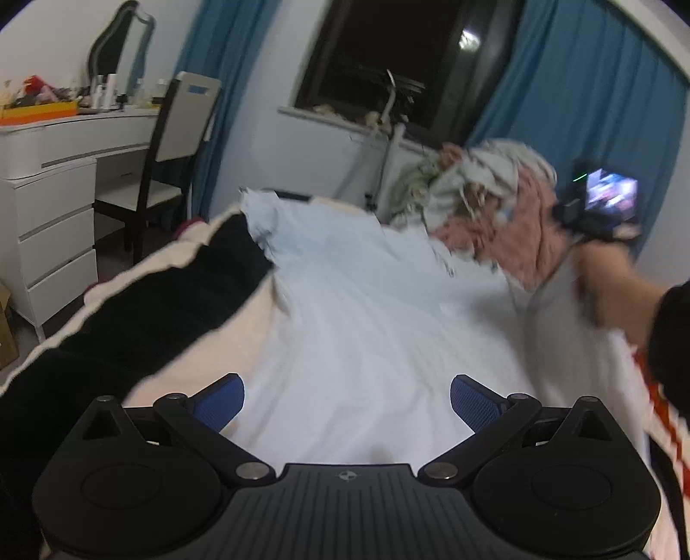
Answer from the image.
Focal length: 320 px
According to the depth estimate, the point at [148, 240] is 5.1 feet from the camera.
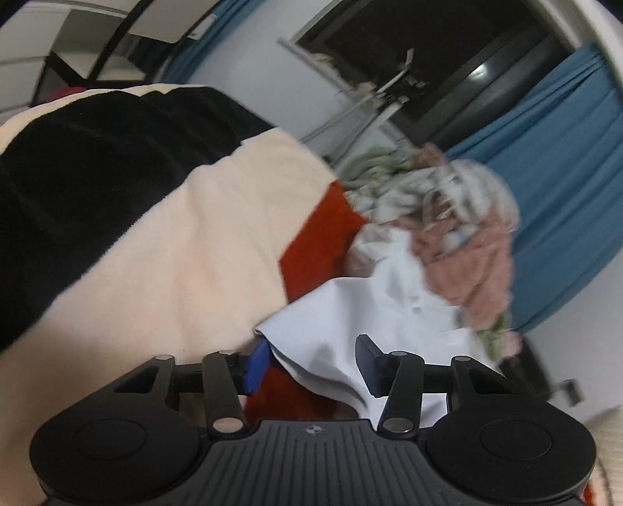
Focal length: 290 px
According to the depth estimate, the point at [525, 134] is 3.6 feet from the camera.
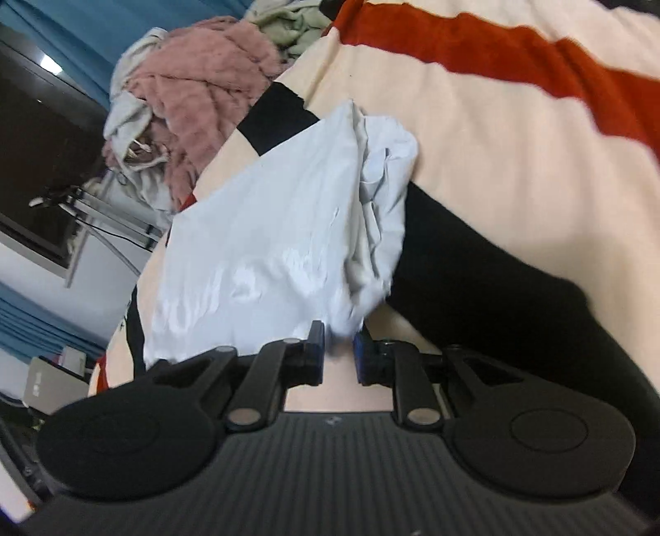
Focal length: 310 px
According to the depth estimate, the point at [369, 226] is 0.5 feet from the camera.
